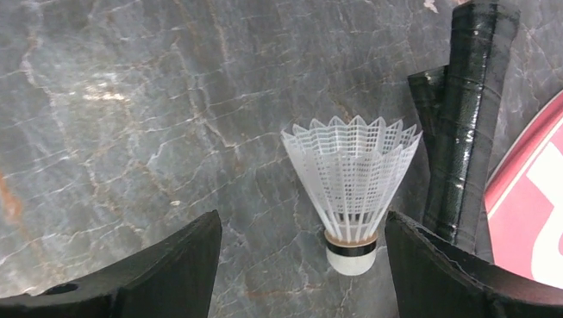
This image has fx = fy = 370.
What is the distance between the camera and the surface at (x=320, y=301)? approximately 8.0 inches
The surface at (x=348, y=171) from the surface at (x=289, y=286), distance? approximately 3.1 inches
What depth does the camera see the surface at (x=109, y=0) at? approximately 6.7 inches
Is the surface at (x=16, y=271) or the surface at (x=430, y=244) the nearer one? the surface at (x=430, y=244)
